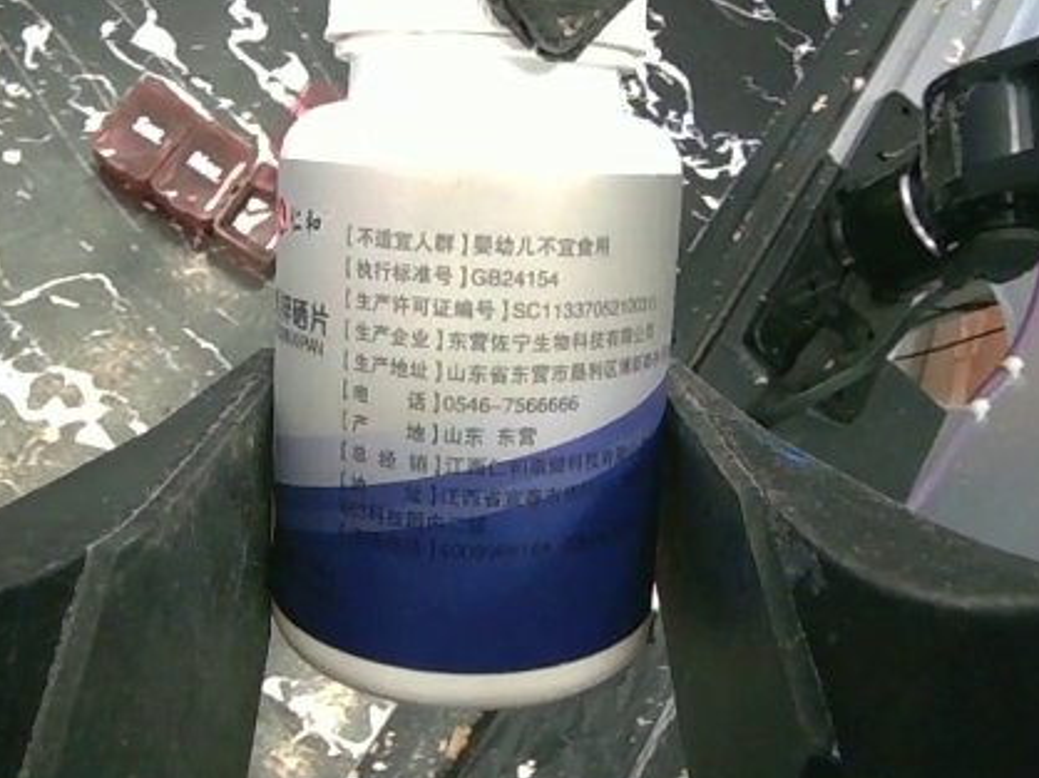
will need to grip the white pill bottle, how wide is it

Approximately 4.5 cm.

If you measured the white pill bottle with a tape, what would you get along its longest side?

Approximately 7.6 cm.

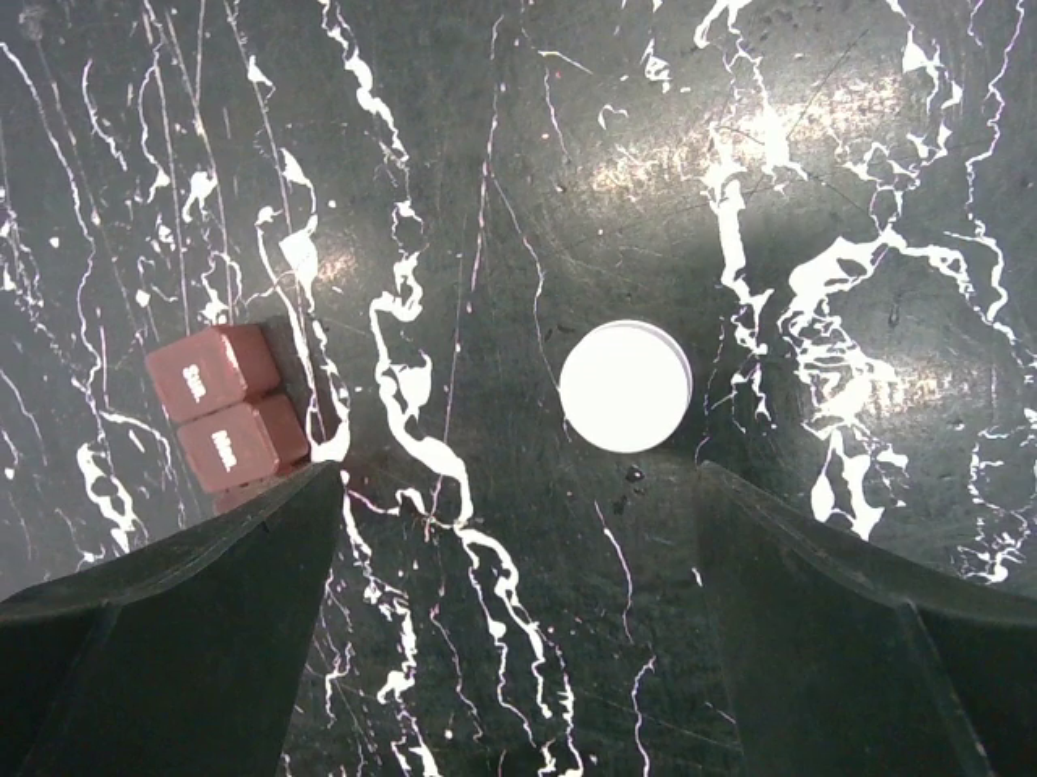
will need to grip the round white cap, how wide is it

Approximately 3.8 cm.

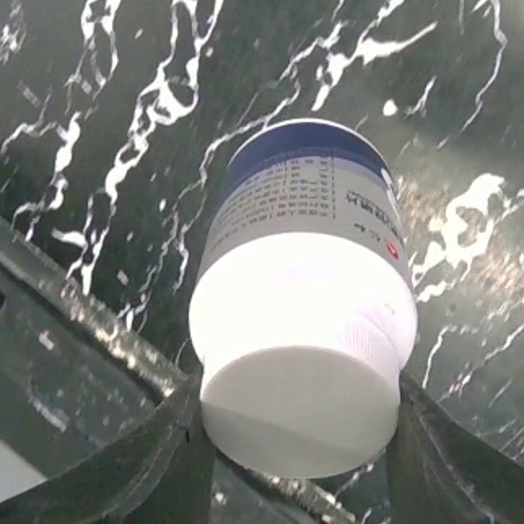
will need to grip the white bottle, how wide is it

Approximately 4.6 cm.

